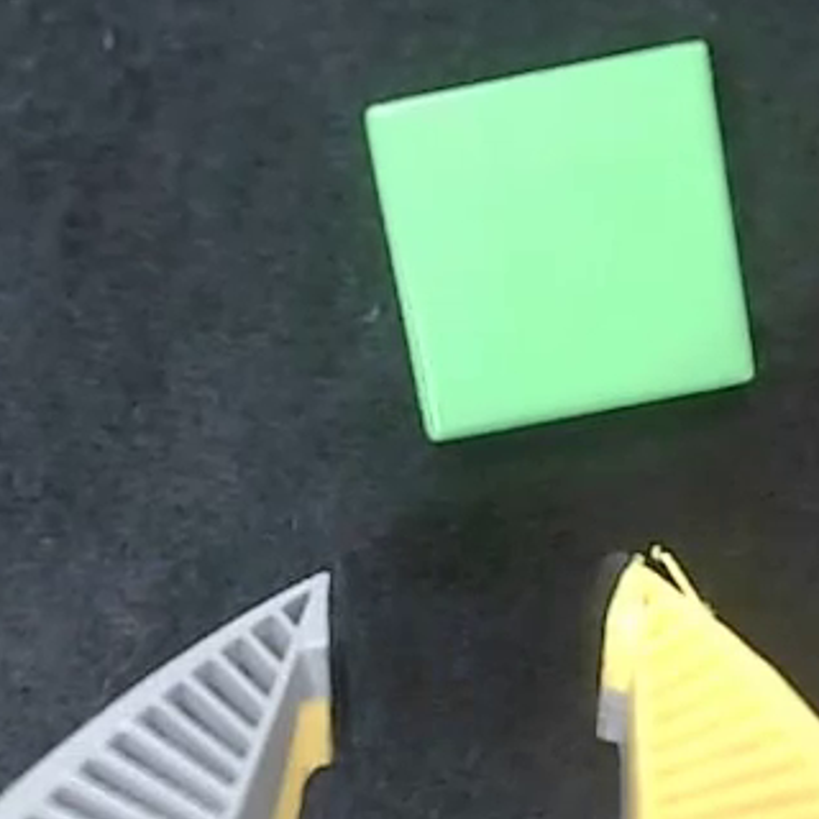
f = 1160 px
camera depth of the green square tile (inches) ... 5
